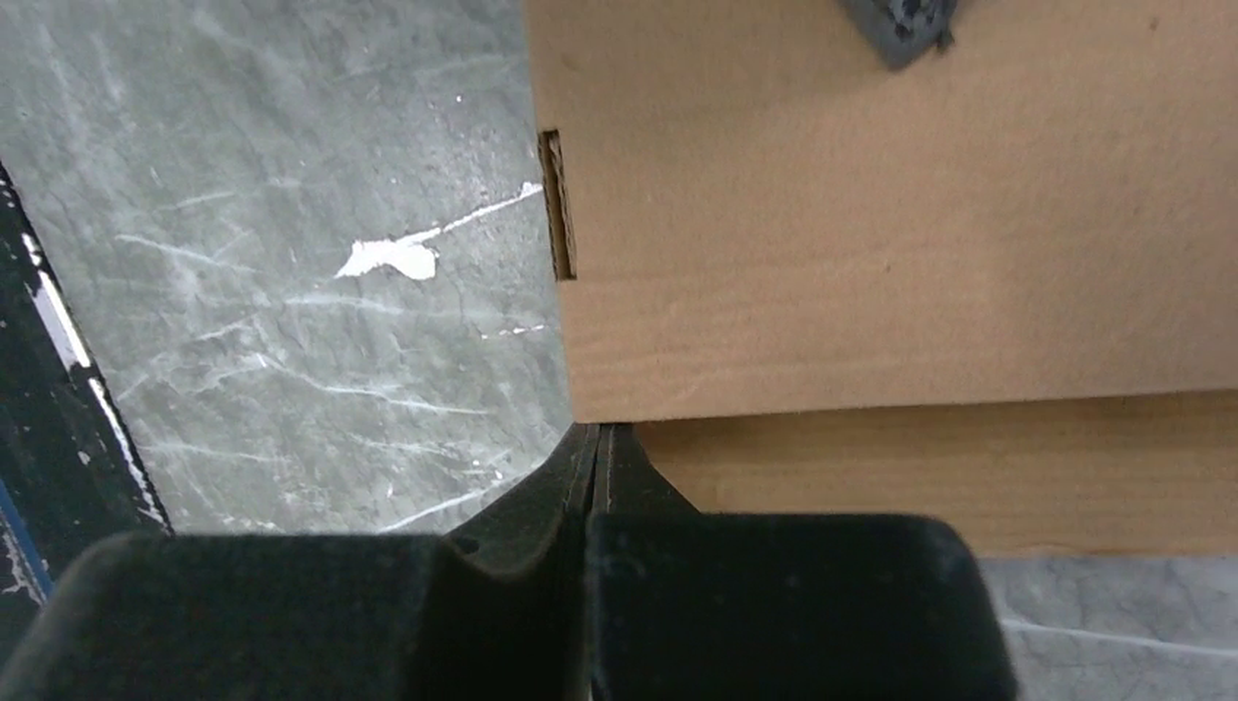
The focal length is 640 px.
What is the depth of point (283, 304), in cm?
20.1
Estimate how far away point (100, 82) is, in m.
0.20
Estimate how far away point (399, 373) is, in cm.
19.8
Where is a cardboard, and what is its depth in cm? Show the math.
Pixel: (857, 234)
Edges: (881, 66), (881, 405)
Apparent size = 405 - 66 = 339 px
Actual size ≈ 6.3 cm
Distance = focal length * actual size / apparent size = 640 * 6.3 / 339 = 11.9 cm
